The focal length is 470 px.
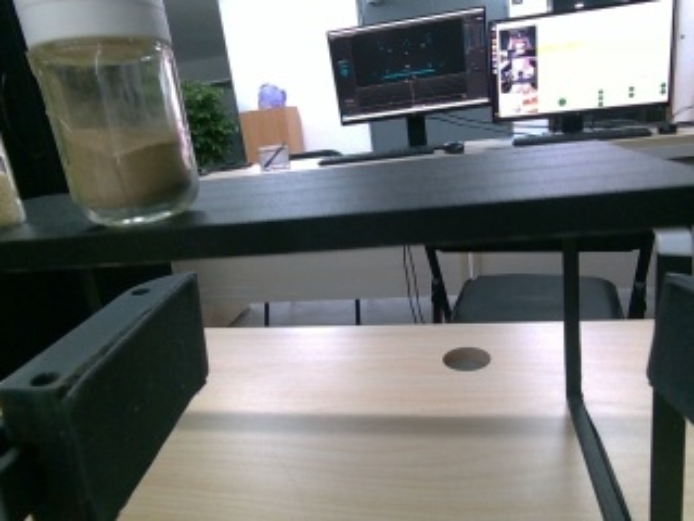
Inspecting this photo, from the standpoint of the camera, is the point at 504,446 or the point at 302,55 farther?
the point at 302,55

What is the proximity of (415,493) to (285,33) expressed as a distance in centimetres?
485.8

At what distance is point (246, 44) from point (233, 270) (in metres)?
3.62

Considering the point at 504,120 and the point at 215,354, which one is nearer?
the point at 215,354

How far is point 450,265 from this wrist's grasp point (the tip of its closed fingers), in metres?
1.50

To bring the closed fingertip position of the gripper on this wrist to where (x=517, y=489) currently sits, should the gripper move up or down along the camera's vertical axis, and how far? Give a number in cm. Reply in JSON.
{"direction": "down", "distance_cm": 15.1}

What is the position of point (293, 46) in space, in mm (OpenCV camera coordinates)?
(-502, -2054, 4550)

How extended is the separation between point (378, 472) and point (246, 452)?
117mm

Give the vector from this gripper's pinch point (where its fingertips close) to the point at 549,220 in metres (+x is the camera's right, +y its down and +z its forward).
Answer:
(0.059, -0.021, 0.060)

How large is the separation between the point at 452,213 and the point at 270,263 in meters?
1.61

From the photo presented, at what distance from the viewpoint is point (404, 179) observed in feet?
0.87

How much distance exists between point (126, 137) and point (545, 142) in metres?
1.61

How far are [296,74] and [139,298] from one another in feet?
16.10

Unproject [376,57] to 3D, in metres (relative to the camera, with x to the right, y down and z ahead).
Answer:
(0.115, -0.778, 1.793)

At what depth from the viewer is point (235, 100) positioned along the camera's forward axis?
4895 millimetres

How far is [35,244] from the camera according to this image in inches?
9.20

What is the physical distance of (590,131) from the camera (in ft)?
5.23

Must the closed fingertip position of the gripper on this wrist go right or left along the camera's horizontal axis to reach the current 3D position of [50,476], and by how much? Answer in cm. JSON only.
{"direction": "left", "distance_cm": 5.4}

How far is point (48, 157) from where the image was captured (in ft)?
4.83

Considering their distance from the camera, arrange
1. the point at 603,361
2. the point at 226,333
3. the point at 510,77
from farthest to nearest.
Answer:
the point at 510,77
the point at 226,333
the point at 603,361

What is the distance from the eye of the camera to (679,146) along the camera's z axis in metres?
1.32

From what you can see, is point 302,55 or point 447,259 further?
point 302,55

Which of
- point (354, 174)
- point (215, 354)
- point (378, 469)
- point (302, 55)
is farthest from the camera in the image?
point (302, 55)

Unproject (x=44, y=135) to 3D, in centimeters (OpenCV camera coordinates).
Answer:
(-88.8, -36.8, 144.7)

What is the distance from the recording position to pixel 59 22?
200 mm

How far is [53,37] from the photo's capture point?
202mm

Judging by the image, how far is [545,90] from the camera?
1608 millimetres
